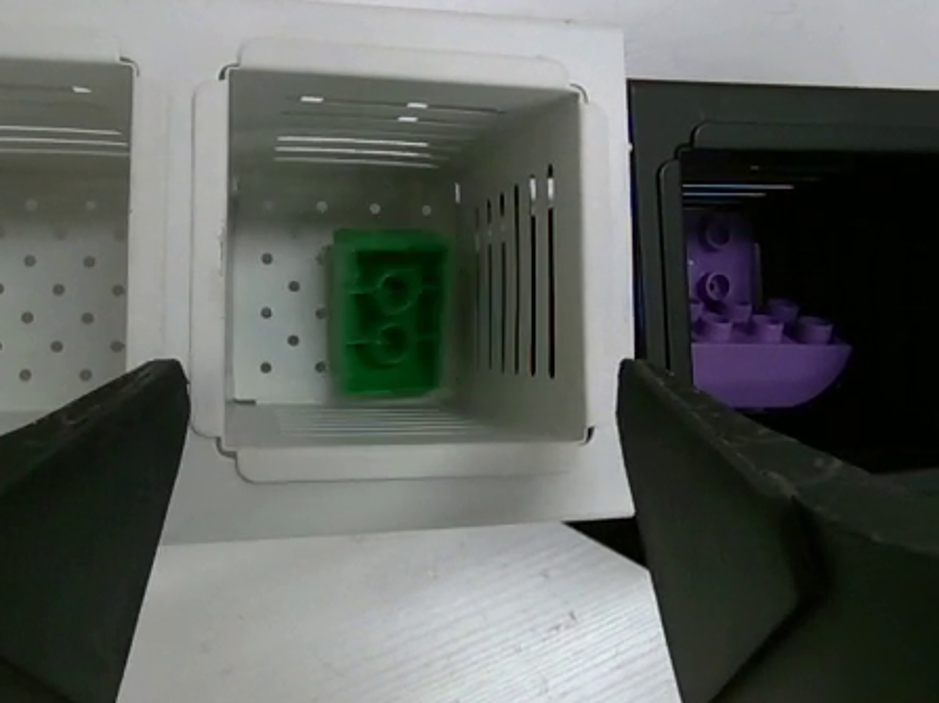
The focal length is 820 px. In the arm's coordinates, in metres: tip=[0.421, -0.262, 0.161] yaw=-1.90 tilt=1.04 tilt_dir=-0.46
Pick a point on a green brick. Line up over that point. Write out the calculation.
Green brick: pixel (387, 275)
Going straight down, the gripper lands at: (336, 386)
Gap right in the image ≈ 0.014 m
Gap up in the image ≈ 0.033 m
Image right, in the arm's axes = (cos(yaw), sin(yaw)) = (cos(-1.90), sin(-1.90)) = (-0.323, -0.946)
Image up, in the arm's axes = (-sin(yaw), cos(yaw)) = (0.946, -0.323)
Move = gap right × image right + gap up × image up = 0.014 × (-0.323, -0.946) + 0.033 × (0.946, -0.323) = (0.027, -0.024) m
New position = tip + move = (0.421, -0.262) + (0.027, -0.024) = (0.448, -0.286) m
Length of the move = √(0.027² + (-0.024)²) = 0.036 m
Already lined up (within 0.02 m)? 0.036 ≥ 0.02, so no
